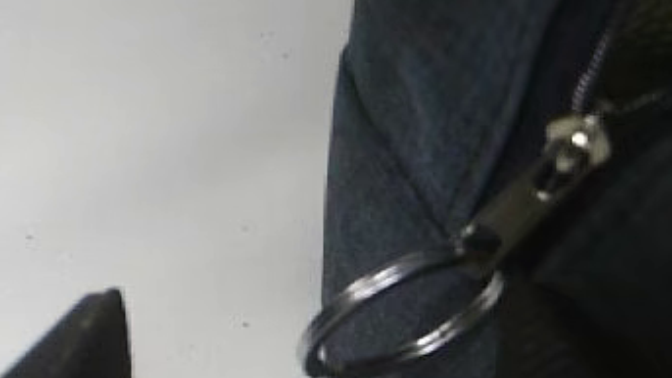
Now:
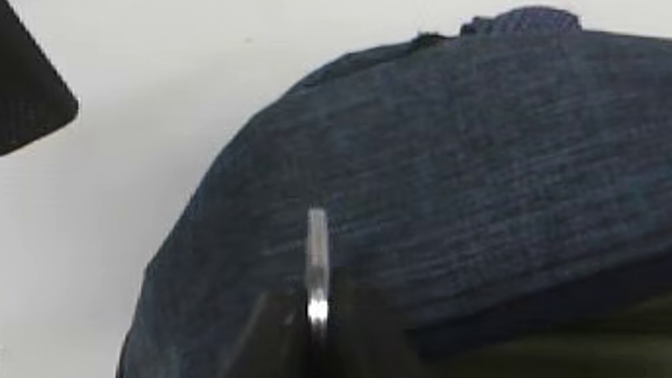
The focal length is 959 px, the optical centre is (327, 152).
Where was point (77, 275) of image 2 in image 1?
[229, 92]
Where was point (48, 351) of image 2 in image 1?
[206, 182]
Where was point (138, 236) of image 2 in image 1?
[297, 41]
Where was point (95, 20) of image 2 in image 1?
out of view
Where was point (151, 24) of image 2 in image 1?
out of view
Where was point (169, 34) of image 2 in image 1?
out of view
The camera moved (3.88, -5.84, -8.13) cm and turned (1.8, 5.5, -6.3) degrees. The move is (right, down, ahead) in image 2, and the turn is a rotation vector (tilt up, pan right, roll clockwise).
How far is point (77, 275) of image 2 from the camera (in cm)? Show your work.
In image 1: (229, 92)
Lens distortion: small
Without the rotation = (229, 92) rotated by (-1.8, -5.5, 6.3) degrees = (141, 106)
Shift in y = 106 - 275 = -169 px
Pixels from centre = 106 - 152 = -46 px
Depth = (focal length × move down - pixels from centre × move ahead) / shift = (959 × (-5.84) - (-46) × (-8.13)) / (-169) = (-5600.56 - 373.98) / (-169) = -5974.54 / (-169) = 35.4 cm
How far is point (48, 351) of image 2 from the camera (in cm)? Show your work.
In image 1: (206, 182)
Lens distortion: small
Without the rotation = (206, 182) rotated by (-1.8, -5.5, 6.3) degrees = (107, 194)
Shift in y = 194 - 351 = -157 px
Pixels from centre = 194 - 152 = 42 px
Depth = (focal length × move down - pixels from centre × move ahead) / shift = (959 × (-5.84) - 42 × (-8.13)) / (-157) = (-5600.56 - (-341.46)) / (-157) = -5259.1 / (-157) = 33.5 cm
